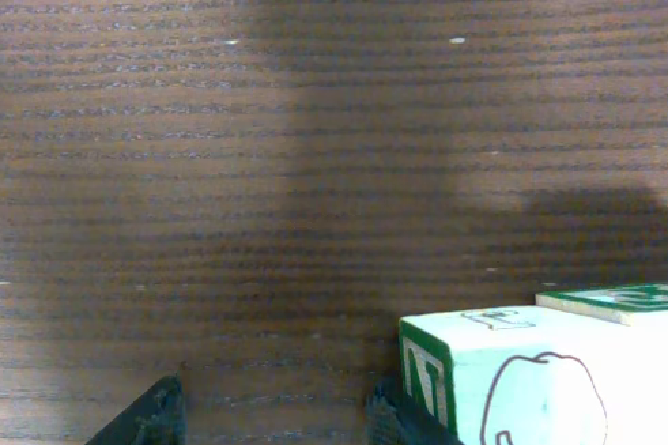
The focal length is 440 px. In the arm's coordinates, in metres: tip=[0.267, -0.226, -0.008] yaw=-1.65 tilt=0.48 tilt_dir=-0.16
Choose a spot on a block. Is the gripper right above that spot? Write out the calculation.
Block: at (642, 305)
Going straight down, the gripper lands at: (273, 399)
Offset right in the image ≈ 0.065 m
Offset up in the image ≈ 0.023 m
Image right, in the arm's axes = (cos(yaw), sin(yaw)) = (cos(-1.65), sin(-1.65)) = (-0.079, -0.997)
Image up, in the arm's axes = (-sin(yaw), cos(yaw)) = (0.997, -0.079)
Move = offset right × image right + offset up × image up = 0.065 × (-0.079, -0.997) + 0.023 × (0.997, -0.079) = (0.018, -0.067) m
Goal = tip + move = (0.267, -0.226) + (0.018, -0.067) = (0.285, -0.293) m
Distance to move = √(0.018² + (-0.067)²) = 0.069 m
Lined up (within 0.02 m)? 0.069 ≥ 0.02, so no
